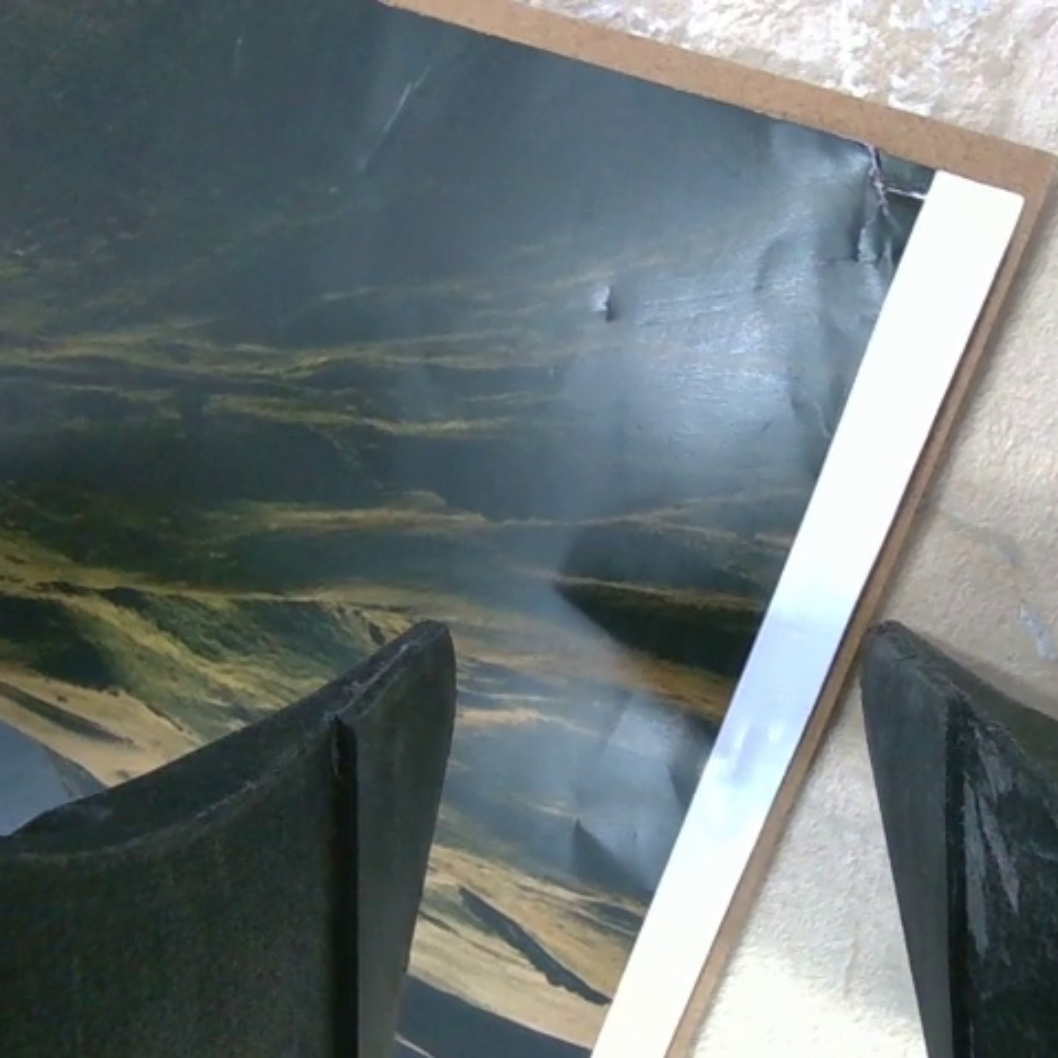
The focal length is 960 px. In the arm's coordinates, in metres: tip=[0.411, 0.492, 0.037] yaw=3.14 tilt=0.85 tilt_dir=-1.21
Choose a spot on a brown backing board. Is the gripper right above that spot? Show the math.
Brown backing board: pixel (997, 164)
Where the gripper would land: (693, 623)
Offset right in the picture ≈ 0.048 m
Offset up in the picture ≈ 0.070 m
Picture right, in the arm's axes = (cos(yaw), sin(yaw)) = (cos(3.14), sin(3.14)) = (-1.000, 0.002)
Picture up, in the arm's axes = (-sin(yaw), cos(yaw)) = (-0.002, -1.000)
Move = offset right × picture right + offset up × picture up = 0.048 × (-1.000, 0.002) + 0.070 × (-0.002, -1.000) = (-0.048, -0.070) m
Goal = tip + move = (0.411, 0.492) + (-0.048, -0.070) = (0.363, 0.422) m
Length of the move = √((-0.048)² + (-0.070)²) = 0.085 m
Lined up (within 0.02 m)? 0.085 ≥ 0.02, so no
